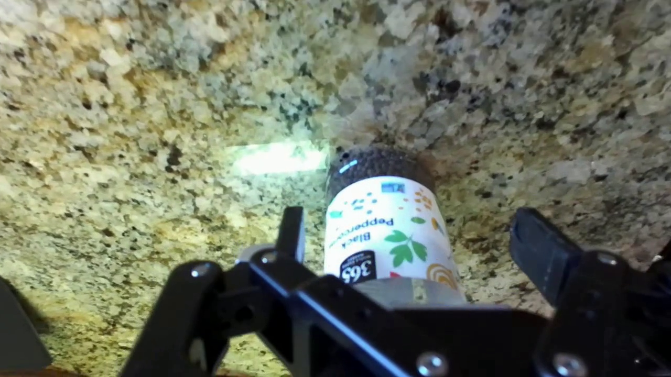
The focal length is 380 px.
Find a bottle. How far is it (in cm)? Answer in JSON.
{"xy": [388, 250], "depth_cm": 16.9}
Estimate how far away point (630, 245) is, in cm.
28.7
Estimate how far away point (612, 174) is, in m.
0.242
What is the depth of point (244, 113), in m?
0.213
